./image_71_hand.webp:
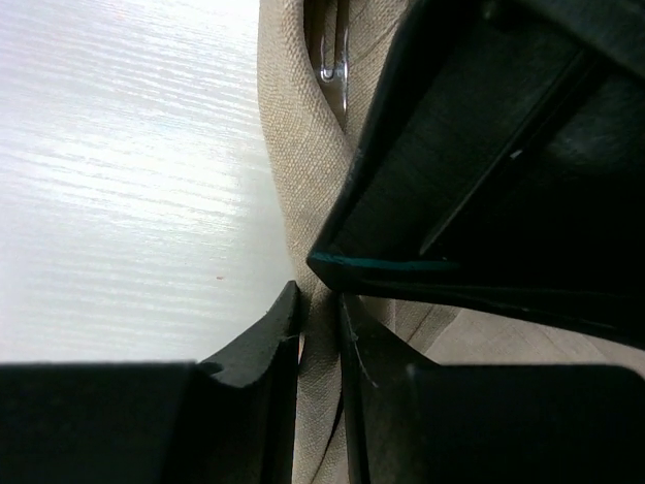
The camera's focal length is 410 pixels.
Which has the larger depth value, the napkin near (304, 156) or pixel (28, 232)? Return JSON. {"answer": "pixel (28, 232)"}
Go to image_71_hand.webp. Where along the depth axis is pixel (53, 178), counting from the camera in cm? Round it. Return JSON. {"answer_cm": 14}
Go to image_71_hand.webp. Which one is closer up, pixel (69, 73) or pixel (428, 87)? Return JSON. {"answer": "pixel (428, 87)"}
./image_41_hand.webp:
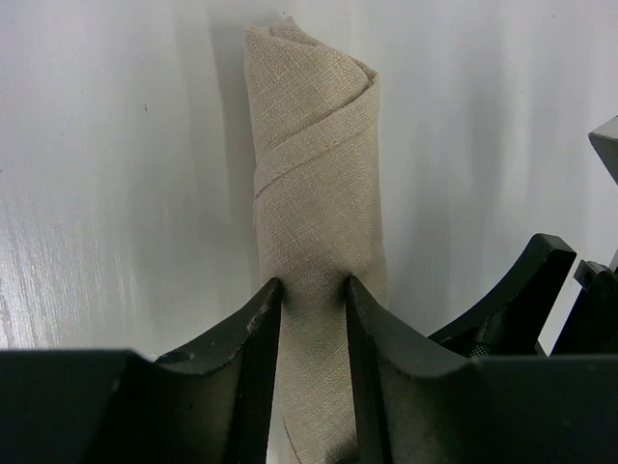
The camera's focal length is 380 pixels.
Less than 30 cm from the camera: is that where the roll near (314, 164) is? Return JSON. {"answer": true}
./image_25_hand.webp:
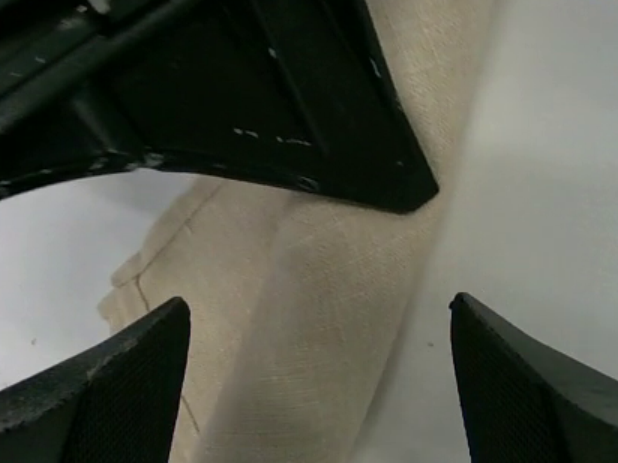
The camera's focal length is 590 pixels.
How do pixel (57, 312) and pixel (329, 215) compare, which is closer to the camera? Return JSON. {"answer": "pixel (329, 215)"}
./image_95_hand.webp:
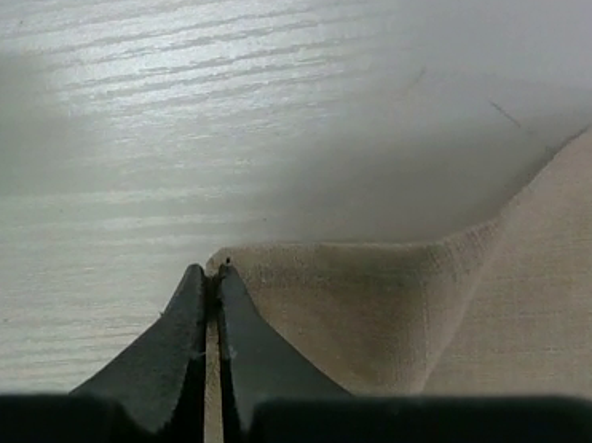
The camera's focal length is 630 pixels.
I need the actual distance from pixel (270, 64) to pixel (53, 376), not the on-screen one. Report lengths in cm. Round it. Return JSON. {"answer_cm": 11}
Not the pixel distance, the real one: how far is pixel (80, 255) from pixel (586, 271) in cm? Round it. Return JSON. {"answer_cm": 14}
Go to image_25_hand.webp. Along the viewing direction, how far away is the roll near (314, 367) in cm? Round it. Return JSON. {"answer_cm": 16}
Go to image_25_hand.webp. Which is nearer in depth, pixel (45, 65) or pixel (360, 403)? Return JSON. {"answer": "pixel (45, 65)"}
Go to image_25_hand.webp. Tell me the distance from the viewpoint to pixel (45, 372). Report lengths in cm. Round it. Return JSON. {"answer_cm": 10}
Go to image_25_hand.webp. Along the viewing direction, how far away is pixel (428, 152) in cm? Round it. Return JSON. {"answer_cm": 17}
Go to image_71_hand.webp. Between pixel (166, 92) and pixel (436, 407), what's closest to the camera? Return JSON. {"answer": "pixel (436, 407)"}
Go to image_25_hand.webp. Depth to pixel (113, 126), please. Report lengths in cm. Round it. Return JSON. {"answer_cm": 11}
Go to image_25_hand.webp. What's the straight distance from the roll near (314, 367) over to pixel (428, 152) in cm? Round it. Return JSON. {"answer_cm": 7}
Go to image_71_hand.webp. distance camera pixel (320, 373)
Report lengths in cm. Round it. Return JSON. {"answer_cm": 14}
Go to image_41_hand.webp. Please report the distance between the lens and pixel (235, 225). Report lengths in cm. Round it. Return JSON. {"answer_cm": 15}
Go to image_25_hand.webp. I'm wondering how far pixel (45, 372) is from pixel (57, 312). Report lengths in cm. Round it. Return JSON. {"answer_cm": 19}
